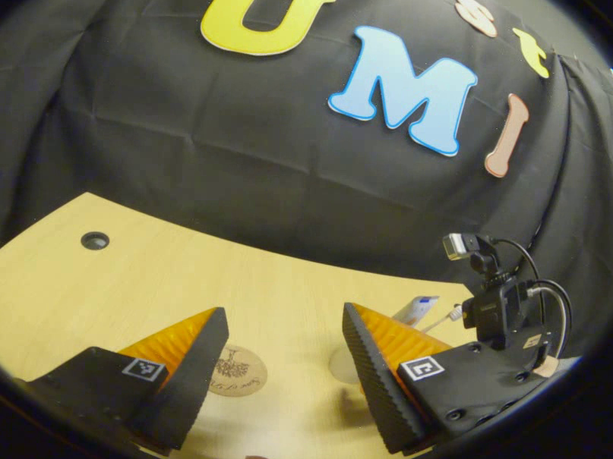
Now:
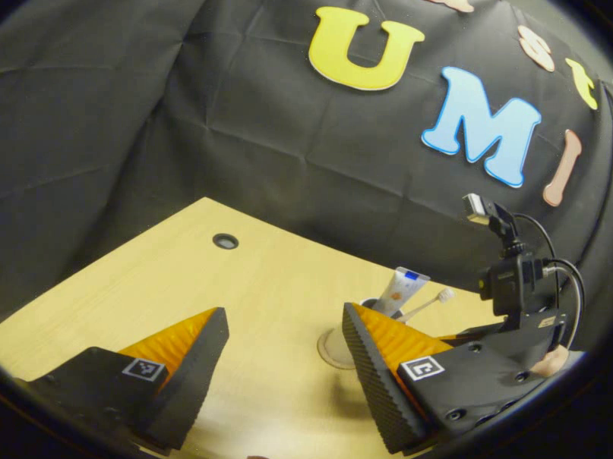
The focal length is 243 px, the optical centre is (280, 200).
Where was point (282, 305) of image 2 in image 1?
[150, 315]
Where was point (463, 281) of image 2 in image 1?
[396, 268]
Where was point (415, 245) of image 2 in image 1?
[328, 228]
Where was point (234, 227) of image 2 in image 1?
[108, 224]
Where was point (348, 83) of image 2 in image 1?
[241, 49]
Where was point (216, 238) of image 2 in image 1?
[85, 238]
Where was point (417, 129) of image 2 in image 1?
[323, 94]
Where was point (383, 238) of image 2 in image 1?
[292, 224]
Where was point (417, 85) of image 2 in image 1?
[324, 46]
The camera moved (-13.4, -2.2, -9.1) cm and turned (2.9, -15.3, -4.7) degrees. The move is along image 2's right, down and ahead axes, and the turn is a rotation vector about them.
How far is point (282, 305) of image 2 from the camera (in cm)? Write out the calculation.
In image 1: (150, 315)
Lens distortion: too large to triangulate
Depth by eye ≈ 41.5 cm
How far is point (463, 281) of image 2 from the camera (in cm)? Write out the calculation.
In image 1: (396, 268)
Lens distortion: too large to triangulate
Depth by eye ≈ 68.7 cm
